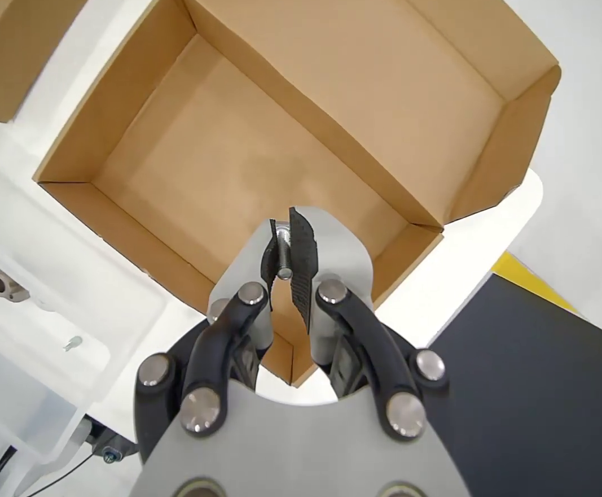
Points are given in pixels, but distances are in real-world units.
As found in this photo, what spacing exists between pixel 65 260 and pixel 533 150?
0.510 meters

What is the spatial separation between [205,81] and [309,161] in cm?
13.7

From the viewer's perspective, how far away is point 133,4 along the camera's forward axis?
0.836ft

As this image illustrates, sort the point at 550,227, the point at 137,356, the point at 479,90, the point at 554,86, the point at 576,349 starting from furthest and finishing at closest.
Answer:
the point at 550,227
the point at 576,349
the point at 137,356
the point at 479,90
the point at 554,86

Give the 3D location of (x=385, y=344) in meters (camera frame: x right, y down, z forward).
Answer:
(0.022, 0.025, 0.073)

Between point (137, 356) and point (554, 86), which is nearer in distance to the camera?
point (554, 86)

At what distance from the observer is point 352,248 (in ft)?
0.332

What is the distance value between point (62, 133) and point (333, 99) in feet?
0.775

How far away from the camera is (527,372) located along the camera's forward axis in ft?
2.406

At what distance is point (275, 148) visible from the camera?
0.287m

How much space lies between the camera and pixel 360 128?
0.734 ft

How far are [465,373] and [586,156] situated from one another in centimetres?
95.8

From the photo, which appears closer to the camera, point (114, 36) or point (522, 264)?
point (114, 36)

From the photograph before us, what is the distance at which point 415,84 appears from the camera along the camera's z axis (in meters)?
0.257

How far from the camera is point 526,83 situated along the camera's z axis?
27.7 cm

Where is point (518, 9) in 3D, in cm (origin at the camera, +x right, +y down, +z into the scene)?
(72.7, -79.3, 76.0)

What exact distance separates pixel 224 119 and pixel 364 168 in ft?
0.515

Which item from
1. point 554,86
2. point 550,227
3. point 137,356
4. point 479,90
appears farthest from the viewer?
point 550,227

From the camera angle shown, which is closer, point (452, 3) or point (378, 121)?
point (378, 121)

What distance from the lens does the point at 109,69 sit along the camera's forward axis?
213mm

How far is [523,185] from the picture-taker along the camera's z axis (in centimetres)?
29.3

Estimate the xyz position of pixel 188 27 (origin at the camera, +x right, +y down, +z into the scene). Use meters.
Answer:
(-0.113, -0.217, 0.246)

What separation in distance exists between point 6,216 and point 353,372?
44.9 centimetres
